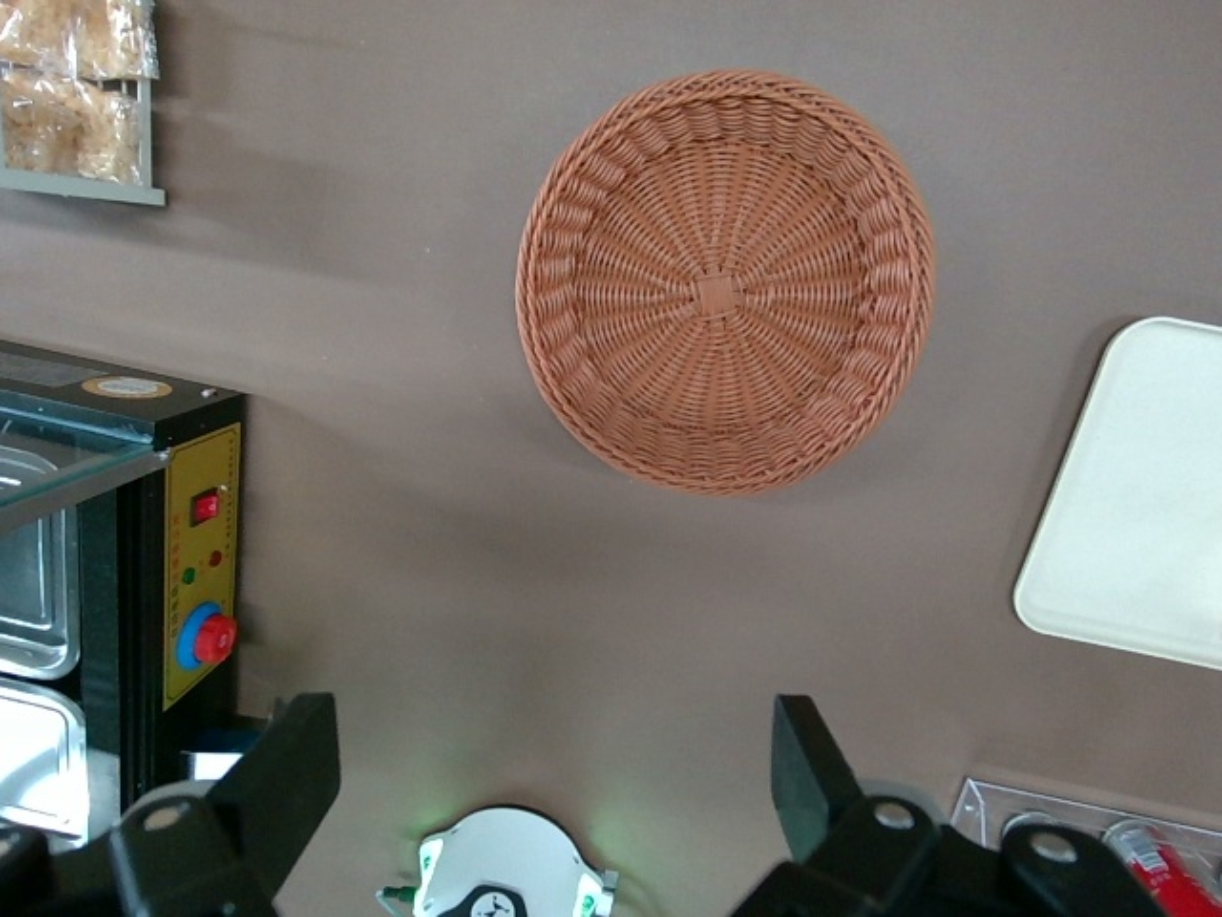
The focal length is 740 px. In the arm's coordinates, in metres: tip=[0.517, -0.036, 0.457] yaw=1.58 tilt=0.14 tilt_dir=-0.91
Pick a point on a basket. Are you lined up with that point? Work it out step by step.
Basket: pixel (724, 285)
Going straight down, the gripper lands at: (660, 395)
Gap right in the image ≈ 0.048 m
Gap up in the image ≈ 0.085 m
Image right, in the arm's axes = (cos(yaw), sin(yaw)) = (cos(1.58), sin(1.58)) = (-0.009, 1.000)
Image up, in the arm's axes = (-sin(yaw), cos(yaw)) = (-1.000, -0.009)
Move = gap right × image right + gap up × image up = 0.048 × (-0.009, 1.000) + 0.085 × (-1.000, -0.009) = (-0.085, 0.047) m
Target = tip + move = (0.517, -0.036) + (-0.085, 0.047) = (0.432, 0.011) m
Distance to move = √((-0.085)² + 0.047²) = 0.097 m
Lined up (within 0.02 m)? 0.097 ≥ 0.02, so no
